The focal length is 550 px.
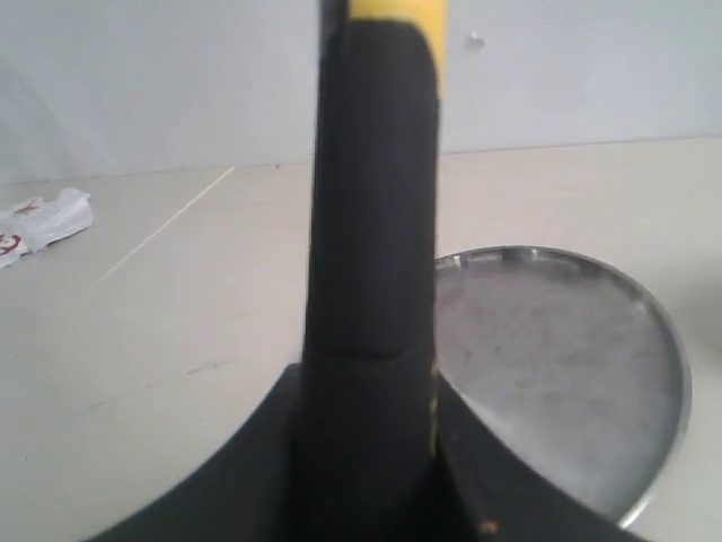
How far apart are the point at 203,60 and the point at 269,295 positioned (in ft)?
1.391

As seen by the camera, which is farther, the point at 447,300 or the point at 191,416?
the point at 191,416

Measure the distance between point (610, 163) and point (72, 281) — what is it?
769 millimetres

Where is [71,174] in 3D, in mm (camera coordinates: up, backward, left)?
(174, -1300, 665)

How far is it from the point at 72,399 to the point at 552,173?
21.12 inches

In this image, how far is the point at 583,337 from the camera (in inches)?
14.03

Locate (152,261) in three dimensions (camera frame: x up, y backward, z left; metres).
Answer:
(-0.016, -0.787, 0.290)

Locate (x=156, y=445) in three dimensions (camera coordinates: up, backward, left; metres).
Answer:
(-0.163, -0.467, 0.169)

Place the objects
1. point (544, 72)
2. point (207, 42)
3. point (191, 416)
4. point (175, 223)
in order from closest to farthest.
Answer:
point (191, 416), point (544, 72), point (207, 42), point (175, 223)

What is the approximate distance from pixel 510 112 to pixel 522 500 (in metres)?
0.542

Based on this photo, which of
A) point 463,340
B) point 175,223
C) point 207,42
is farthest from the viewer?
point 175,223

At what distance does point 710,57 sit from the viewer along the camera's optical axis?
0.427 metres

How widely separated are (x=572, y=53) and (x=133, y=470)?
509 mm

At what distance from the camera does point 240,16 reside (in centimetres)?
72.6

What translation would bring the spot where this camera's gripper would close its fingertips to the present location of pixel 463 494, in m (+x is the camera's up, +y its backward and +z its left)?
(0.004, 0.053, -0.011)

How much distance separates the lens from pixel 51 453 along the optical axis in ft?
1.723

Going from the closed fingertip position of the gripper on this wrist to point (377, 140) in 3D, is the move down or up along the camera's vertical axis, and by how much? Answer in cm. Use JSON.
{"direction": "up", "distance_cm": 4.7}

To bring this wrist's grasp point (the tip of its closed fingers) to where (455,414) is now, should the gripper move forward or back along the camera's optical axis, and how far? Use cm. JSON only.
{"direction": "back", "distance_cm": 3.4}

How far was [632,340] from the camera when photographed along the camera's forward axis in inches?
13.16

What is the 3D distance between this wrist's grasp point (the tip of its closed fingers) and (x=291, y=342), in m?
0.385

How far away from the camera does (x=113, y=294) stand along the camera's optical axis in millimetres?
757

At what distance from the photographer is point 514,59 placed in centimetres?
52.2

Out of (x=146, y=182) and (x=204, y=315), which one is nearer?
(x=204, y=315)

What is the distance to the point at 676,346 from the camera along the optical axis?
31.2 centimetres

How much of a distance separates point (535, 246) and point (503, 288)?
42mm

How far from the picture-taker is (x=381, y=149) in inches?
2.68

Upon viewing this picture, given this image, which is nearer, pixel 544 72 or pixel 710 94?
pixel 710 94
